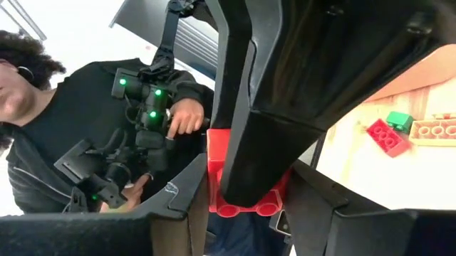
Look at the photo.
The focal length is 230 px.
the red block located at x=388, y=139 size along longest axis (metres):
0.063
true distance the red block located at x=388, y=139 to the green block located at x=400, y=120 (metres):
0.034
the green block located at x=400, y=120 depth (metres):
0.359
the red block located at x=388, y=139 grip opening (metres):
0.033
